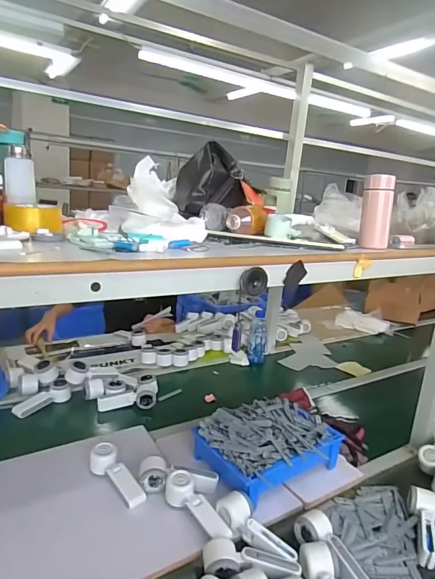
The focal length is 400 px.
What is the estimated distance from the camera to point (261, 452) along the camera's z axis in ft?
2.736

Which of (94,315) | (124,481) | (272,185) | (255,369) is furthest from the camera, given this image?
(94,315)

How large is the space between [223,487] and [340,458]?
310 millimetres

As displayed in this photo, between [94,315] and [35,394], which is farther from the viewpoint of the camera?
[94,315]

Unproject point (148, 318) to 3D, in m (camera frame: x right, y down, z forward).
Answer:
(-0.295, 0.125, 1.685)

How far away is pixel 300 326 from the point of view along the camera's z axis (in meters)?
1.783

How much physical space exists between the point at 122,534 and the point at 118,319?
99.4 centimetres

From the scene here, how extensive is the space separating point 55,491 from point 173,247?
58.3 cm

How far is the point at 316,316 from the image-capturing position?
6.466 ft

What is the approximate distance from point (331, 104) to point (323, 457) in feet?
4.845

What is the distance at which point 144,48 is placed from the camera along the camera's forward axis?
1245 millimetres

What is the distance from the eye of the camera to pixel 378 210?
0.869m

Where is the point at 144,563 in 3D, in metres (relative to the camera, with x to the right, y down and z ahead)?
(-0.149, 0.563, 0.815)

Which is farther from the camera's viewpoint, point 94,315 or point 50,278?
point 94,315

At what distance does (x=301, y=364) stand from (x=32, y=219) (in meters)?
1.103

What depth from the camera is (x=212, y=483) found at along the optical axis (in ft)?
2.729

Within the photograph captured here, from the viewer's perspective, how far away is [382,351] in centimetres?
201.9

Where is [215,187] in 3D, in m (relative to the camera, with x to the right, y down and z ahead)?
(-0.004, -0.250, 0.973)

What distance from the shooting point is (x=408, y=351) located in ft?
6.510

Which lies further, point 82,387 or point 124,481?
point 82,387

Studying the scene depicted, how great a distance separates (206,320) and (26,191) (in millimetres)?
1087

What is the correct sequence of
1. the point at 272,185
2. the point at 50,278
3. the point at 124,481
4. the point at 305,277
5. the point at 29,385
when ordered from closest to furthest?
the point at 50,278, the point at 305,277, the point at 124,481, the point at 29,385, the point at 272,185

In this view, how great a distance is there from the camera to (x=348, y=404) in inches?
78.02
